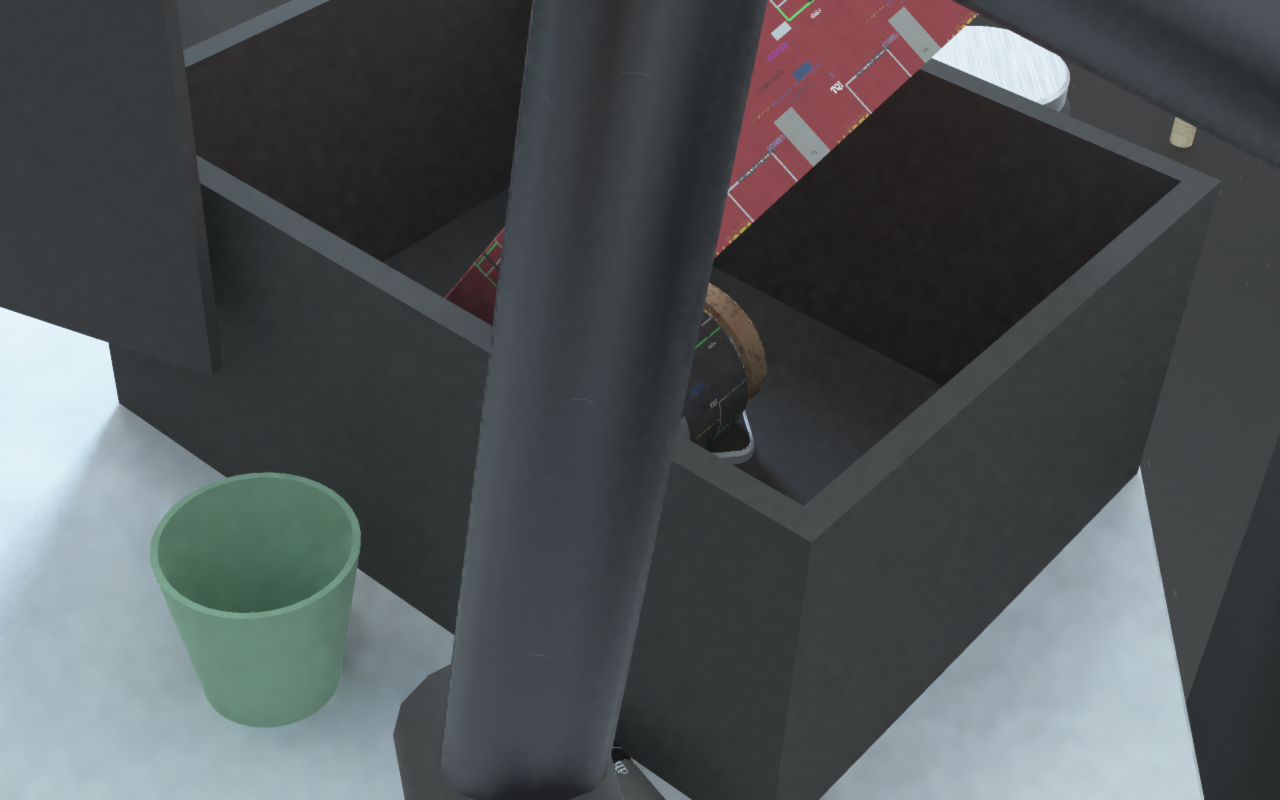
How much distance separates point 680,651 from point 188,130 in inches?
10.78

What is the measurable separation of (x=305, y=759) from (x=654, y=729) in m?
0.143

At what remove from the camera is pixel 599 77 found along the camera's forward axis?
0.357 meters

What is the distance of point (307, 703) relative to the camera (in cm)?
77.8

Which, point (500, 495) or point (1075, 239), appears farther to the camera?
point (1075, 239)

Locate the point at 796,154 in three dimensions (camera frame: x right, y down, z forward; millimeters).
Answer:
(58, -91, 706)

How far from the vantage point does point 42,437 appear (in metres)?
0.910

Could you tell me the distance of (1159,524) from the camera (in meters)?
1.843

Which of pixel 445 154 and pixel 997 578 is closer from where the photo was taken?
pixel 997 578

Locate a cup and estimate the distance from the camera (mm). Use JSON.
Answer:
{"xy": [254, 570], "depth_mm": 803}

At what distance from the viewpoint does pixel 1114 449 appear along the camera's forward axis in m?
0.873

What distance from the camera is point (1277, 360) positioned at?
2.049 m

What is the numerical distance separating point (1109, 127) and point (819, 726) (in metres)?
1.818

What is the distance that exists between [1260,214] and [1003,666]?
159.0cm

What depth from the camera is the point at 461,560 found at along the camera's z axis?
2.590 feet

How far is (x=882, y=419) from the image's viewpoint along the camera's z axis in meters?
0.943

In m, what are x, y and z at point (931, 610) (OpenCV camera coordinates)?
(0.118, 0.085, 0.768)

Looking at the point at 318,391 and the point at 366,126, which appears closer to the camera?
the point at 318,391
